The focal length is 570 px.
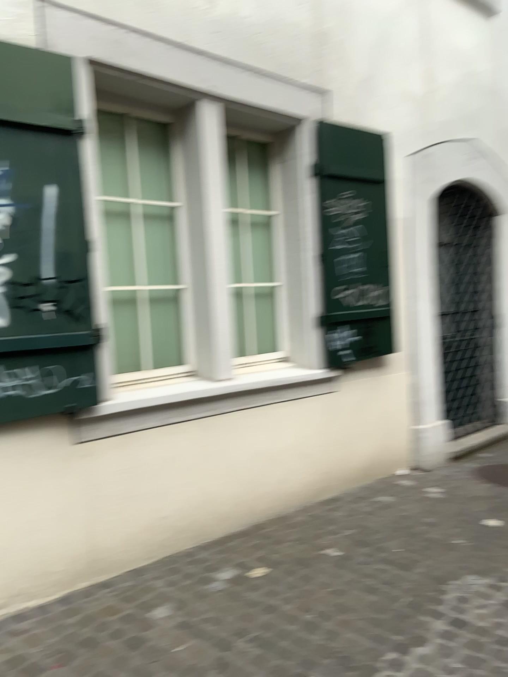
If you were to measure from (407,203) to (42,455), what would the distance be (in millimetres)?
3322

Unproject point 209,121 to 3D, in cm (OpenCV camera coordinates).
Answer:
(-26, -123, 331)

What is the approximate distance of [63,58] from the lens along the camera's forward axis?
2.66 m

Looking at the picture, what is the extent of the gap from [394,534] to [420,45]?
372cm

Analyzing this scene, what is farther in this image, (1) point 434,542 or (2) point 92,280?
(1) point 434,542

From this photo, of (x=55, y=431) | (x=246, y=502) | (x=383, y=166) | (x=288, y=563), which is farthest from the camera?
(x=383, y=166)

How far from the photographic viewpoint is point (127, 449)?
2928 millimetres

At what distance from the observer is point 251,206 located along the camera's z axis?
3.94 m

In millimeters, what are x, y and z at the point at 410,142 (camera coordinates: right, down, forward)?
(1248, -1496, 4492)

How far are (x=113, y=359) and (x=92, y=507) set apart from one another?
863mm

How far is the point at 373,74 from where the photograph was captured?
4.18 metres

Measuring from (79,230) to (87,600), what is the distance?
5.60 feet

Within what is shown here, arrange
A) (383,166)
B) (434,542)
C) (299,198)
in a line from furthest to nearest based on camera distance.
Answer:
1. (383,166)
2. (299,198)
3. (434,542)

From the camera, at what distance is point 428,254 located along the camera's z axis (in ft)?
15.6

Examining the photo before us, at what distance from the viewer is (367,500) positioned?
152 inches

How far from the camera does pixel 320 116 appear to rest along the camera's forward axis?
385 cm

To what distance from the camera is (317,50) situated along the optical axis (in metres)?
3.80

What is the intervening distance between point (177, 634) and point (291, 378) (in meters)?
1.79

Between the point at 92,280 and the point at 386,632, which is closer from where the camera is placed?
the point at 386,632

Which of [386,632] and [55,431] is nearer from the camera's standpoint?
[386,632]

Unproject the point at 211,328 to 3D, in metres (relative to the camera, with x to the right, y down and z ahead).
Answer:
(-0.24, -0.02, 3.36)

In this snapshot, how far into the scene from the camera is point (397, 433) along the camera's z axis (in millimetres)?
4531

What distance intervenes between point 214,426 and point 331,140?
6.87 ft
